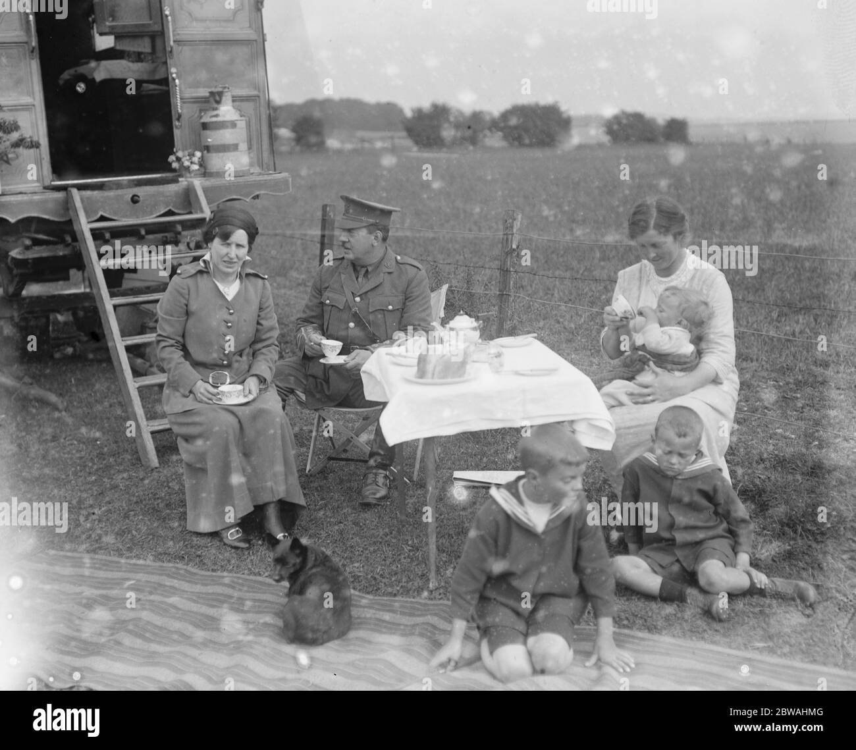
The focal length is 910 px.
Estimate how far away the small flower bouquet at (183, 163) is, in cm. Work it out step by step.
Endpoints: (168, 162), (202, 162)
True size ≈ 32.1 cm
Size in the image = 202 - 168 = 34 px
Distance from the camera = focal length · true size / size in the image = 910 · 32.1 / 34 = 859.1 cm
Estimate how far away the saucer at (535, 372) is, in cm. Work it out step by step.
Endpoints: (512, 373), (558, 370)
True size ≈ 22.9 cm
Size in the image = √((558 - 512)² + (373 - 370)²) = 46 px
Distance from the camera = focal length · true size / size in the image = 910 · 22.9 / 46 = 453.0 cm
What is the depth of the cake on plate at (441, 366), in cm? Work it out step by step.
Endpoints: (416, 366), (467, 368)
True size ≈ 25.0 cm
Size in the image = √((467 - 416)² + (368 - 366)²) = 51 px
Distance from the camera = focal length · true size / size in the image = 910 · 25.0 / 51 = 446.1 cm
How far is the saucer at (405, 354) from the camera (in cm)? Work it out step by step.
Endpoints: (385, 353), (420, 353)
True size ≈ 19.0 cm
Size in the image = 420 - 385 = 35 px
Distance from the camera = focal length · true size / size in the image = 910 · 19.0 / 35 = 494.0 cm
